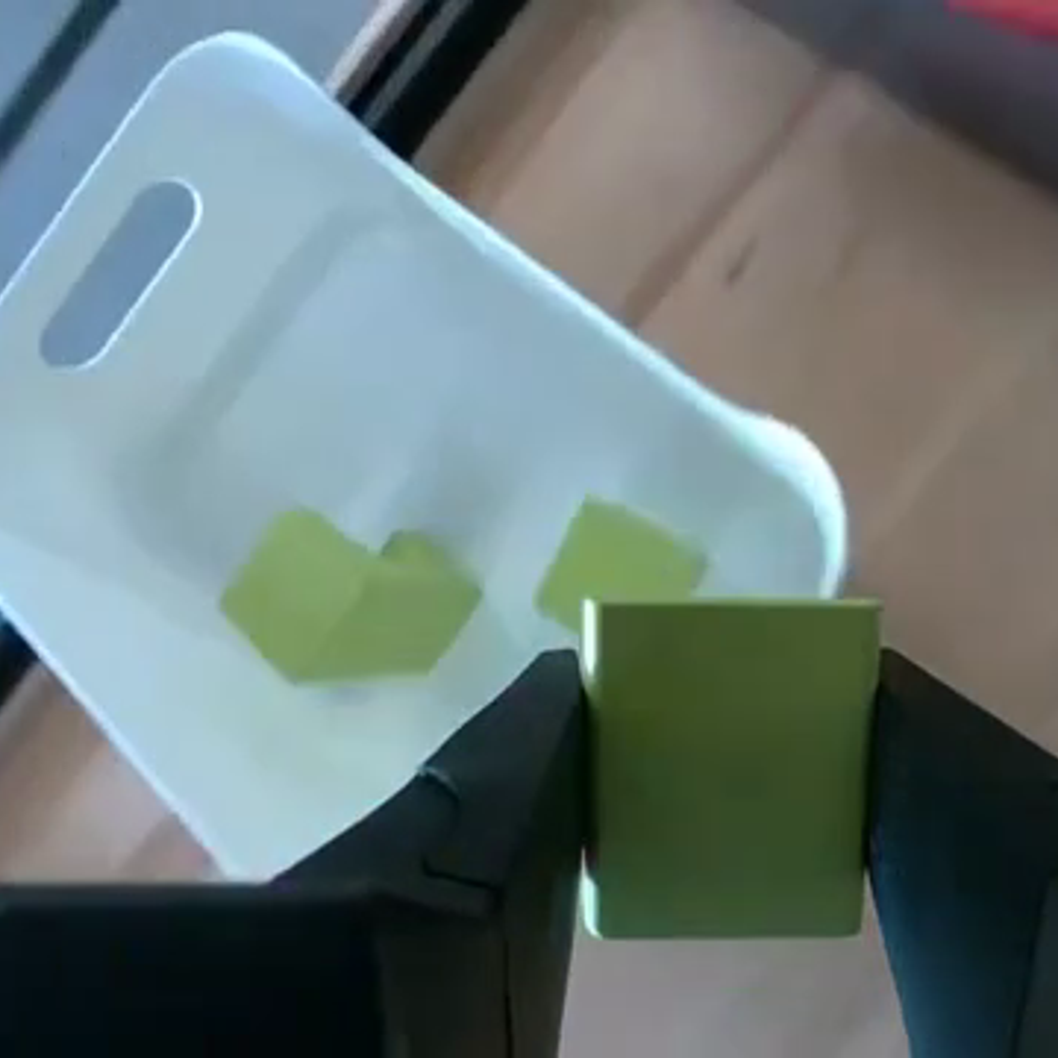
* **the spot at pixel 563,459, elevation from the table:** 0.0 centimetres
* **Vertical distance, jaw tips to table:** 14.1 centimetres
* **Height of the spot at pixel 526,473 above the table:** 0.0 centimetres
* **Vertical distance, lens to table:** 25.1 centimetres
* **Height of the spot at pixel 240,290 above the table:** 2.5 centimetres
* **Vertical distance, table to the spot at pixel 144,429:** 2.0 centimetres
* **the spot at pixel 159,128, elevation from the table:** 7.3 centimetres
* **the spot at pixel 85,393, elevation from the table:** 4.5 centimetres
